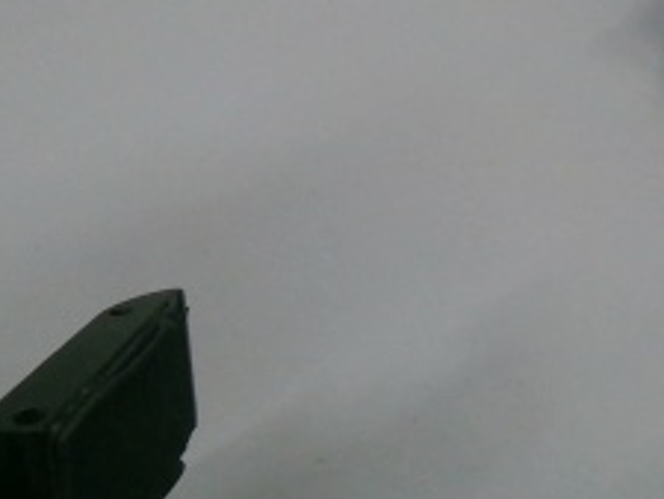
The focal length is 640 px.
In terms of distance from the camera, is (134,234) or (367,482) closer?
(367,482)

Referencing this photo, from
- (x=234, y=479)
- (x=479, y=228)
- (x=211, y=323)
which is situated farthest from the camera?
(x=479, y=228)

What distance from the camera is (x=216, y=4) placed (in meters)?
0.221

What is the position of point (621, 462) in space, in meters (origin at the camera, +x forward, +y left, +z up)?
(0.129, -0.061, -0.045)

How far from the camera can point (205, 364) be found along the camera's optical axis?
139 millimetres

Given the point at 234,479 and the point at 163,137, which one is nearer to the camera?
the point at 234,479

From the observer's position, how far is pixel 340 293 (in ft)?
0.499

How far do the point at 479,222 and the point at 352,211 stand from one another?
3.4 centimetres

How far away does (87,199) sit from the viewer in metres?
0.166

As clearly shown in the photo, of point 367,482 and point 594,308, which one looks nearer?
point 367,482

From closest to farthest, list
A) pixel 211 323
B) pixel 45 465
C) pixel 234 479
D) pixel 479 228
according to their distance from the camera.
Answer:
pixel 45 465, pixel 234 479, pixel 211 323, pixel 479 228

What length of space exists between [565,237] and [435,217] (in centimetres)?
3.5

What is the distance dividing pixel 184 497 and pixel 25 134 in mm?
111

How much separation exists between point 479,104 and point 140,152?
0.100m

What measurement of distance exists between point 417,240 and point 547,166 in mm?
50

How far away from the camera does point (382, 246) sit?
0.161m

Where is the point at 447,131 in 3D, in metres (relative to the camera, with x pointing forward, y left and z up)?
(0.189, -0.034, 0.035)

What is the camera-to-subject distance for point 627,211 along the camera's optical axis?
0.173 m

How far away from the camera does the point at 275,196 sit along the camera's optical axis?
0.558ft

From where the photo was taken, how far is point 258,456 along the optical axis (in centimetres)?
12.7

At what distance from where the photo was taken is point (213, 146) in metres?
0.180

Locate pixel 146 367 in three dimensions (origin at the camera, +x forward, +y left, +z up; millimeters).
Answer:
(79, 22, -14)

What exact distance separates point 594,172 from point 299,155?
0.085 m
